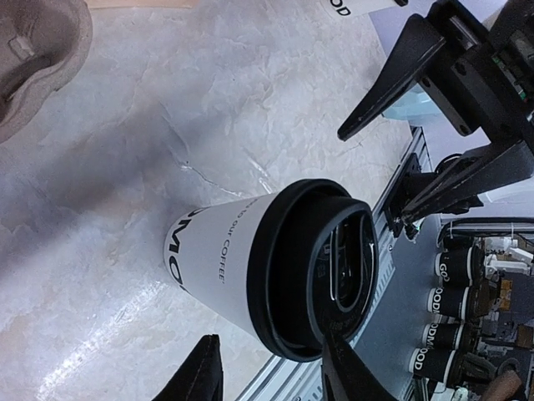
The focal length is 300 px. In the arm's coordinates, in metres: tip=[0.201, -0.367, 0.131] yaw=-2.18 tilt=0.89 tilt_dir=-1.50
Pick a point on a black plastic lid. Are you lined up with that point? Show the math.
Black plastic lid: at (289, 276)
Going straight down, the gripper lands at: (142, 284)
Error right in the image ≈ 0.013 m
Error up in the image ≈ 0.024 m
Image right, in the arm's axes = (cos(yaw), sin(yaw)) = (cos(-2.18), sin(-2.18)) = (-0.572, -0.820)
Image up, in the arm's axes = (-sin(yaw), cos(yaw)) = (0.820, -0.572)
Move = error right * image right + error up * image up = 0.013 * (-0.572, -0.820) + 0.024 * (0.820, -0.572) = (0.012, -0.024) m
Goal = tip + move = (0.201, -0.367) + (0.012, -0.024) = (0.213, -0.391) m
Distance to move = sqrt(0.012^2 + (-0.024)^2) = 0.027 m
Lined up (within 0.02 m)? 0.027 >= 0.02, so no
